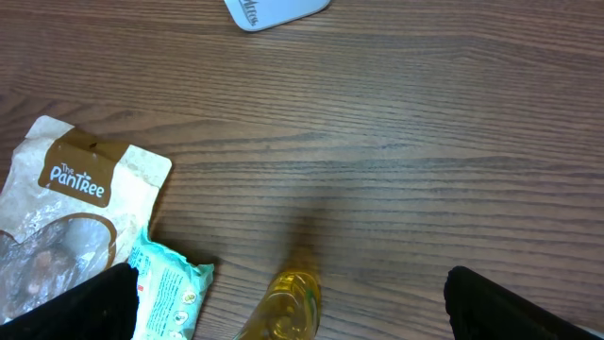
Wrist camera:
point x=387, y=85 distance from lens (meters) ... 0.268
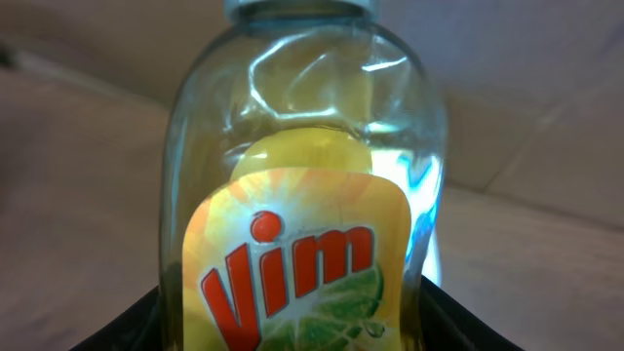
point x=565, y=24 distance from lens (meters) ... 0.185
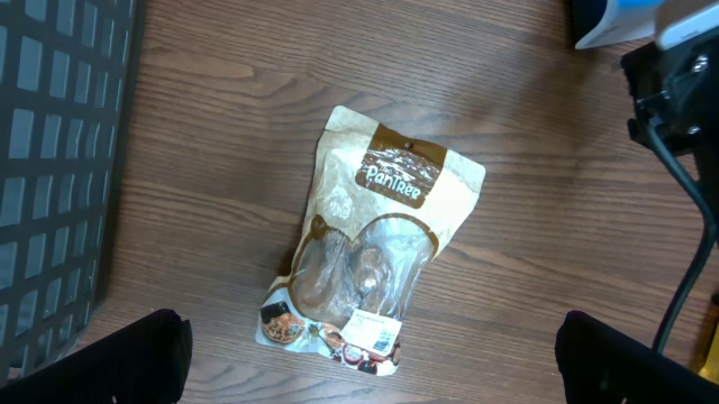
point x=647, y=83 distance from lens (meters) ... 0.188
